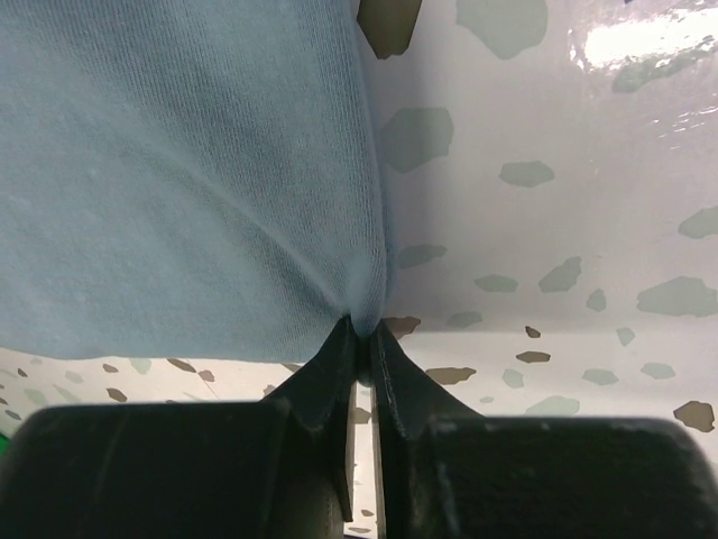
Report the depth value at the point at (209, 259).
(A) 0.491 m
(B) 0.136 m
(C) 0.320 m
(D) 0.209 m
(B) 0.136 m

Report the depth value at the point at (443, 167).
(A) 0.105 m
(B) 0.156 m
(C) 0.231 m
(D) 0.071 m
(A) 0.105 m

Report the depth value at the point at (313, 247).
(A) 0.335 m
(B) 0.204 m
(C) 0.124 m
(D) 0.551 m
(C) 0.124 m

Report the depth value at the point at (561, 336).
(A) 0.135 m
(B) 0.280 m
(A) 0.135 m

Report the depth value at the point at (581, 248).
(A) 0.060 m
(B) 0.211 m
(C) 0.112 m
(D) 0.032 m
(C) 0.112 m

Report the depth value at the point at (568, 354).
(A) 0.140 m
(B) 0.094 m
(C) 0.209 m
(A) 0.140 m

